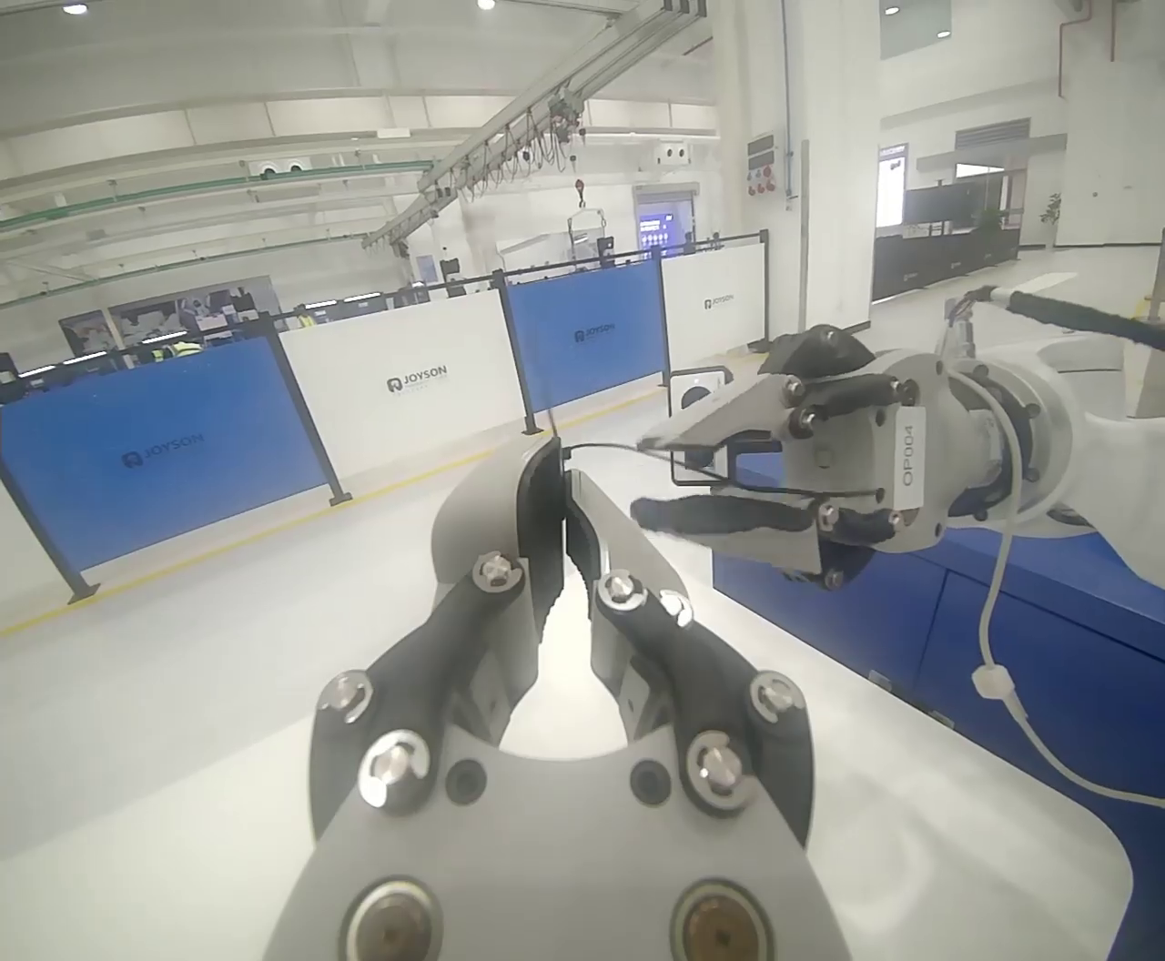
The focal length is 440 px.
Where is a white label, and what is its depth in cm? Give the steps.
Pixel: (912, 419)
Endpoints: (907, 508), (912, 406)
Size in the image = √((912 - 907)² + (508 - 406)²) = 102 px
Physical size ≈ 4.4 cm
Distance from the camera = focal length · physical size / size in the image = 440 · 4.4 / 102 = 19.0 cm
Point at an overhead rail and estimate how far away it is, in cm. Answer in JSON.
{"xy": [548, 105], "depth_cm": 470.8}
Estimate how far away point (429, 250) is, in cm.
676.6
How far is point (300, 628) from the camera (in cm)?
176.7
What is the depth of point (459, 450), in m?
3.26
